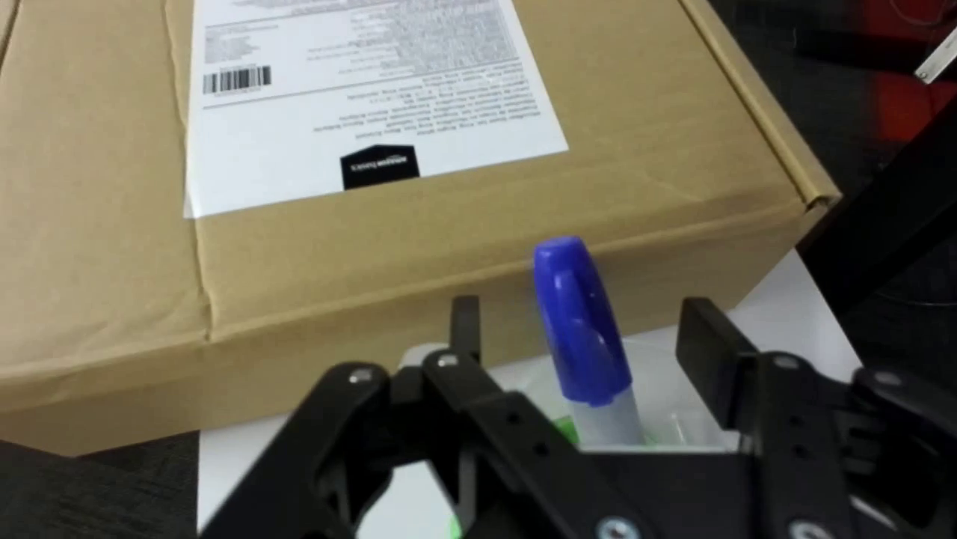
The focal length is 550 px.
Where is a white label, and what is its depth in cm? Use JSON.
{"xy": [359, 96], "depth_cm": 21.1}
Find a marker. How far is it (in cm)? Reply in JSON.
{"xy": [587, 329], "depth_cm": 15.2}
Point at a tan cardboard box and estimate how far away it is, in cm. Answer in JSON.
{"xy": [374, 248], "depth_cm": 17.7}
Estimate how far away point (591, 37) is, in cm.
22.6
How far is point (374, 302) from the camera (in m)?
0.168
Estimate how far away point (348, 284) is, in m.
0.171
